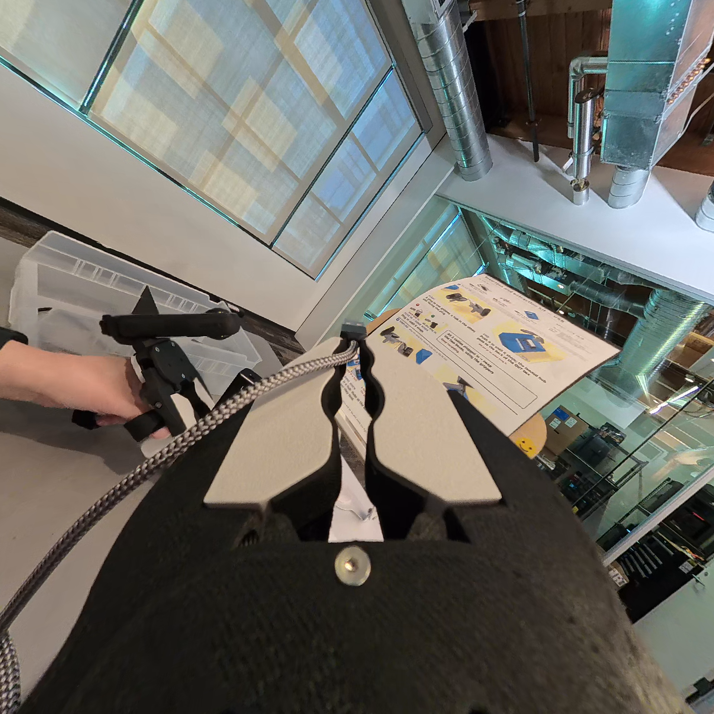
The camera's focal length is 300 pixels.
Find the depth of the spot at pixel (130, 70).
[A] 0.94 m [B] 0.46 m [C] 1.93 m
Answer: C
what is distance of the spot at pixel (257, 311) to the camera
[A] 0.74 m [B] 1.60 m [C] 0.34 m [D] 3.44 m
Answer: D
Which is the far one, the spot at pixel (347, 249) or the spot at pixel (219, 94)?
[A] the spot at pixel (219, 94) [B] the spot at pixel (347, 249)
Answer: B
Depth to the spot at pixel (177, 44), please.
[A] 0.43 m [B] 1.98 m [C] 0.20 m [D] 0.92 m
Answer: B
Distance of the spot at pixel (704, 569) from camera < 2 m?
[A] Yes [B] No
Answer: B
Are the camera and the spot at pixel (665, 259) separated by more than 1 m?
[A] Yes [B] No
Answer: A
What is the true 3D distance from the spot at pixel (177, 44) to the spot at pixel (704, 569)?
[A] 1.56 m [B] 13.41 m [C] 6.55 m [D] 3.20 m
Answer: C
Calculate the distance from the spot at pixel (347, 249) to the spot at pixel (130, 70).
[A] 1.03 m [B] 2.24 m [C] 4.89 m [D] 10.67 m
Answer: B
